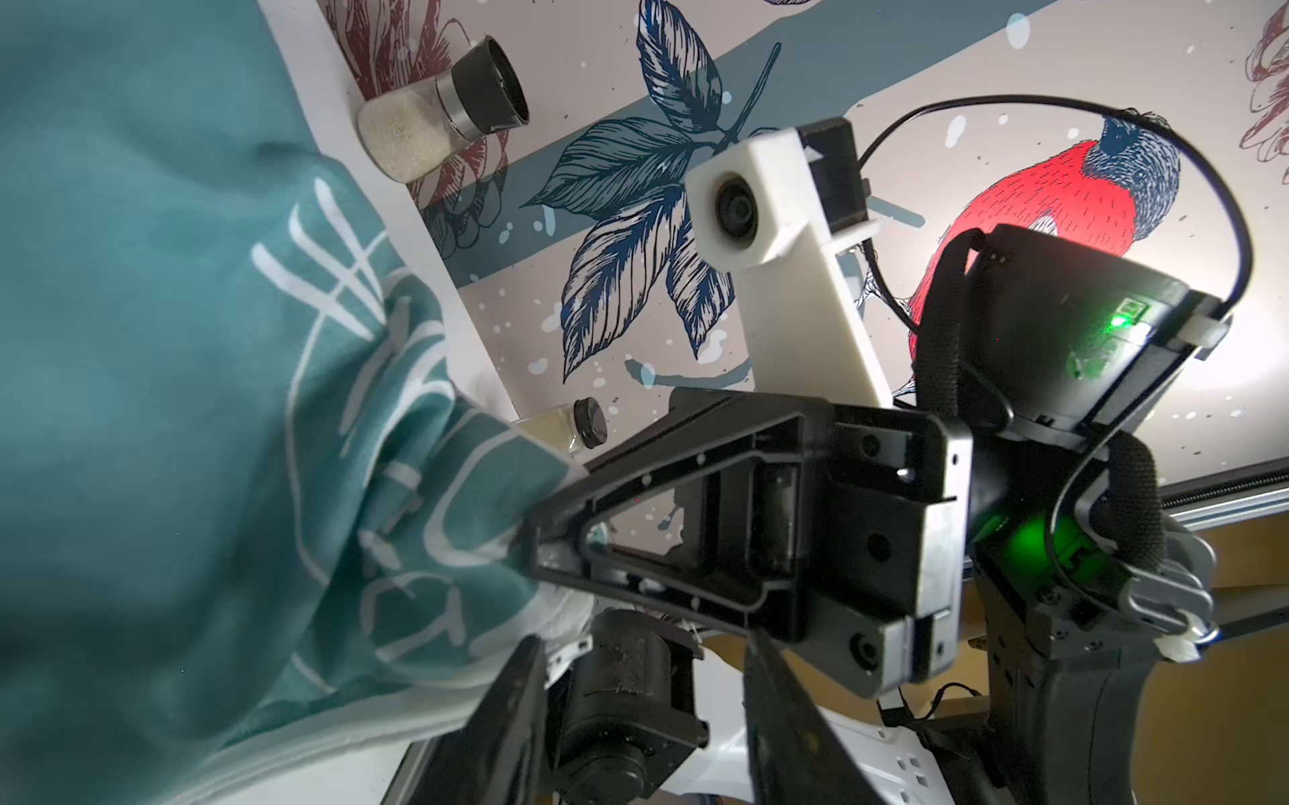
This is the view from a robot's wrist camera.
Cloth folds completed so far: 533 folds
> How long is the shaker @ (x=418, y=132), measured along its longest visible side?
138 millimeters
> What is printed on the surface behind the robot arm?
It has dark blue leaves, a red bird and pale speckles printed on it.
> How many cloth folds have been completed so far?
533 folds
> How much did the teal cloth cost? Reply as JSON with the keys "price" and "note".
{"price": null, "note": "The price can't be told from the photo."}
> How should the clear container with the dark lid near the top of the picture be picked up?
Grip it gently around its clear body, without squeezing too hard, and keep it steady so nothing spills.
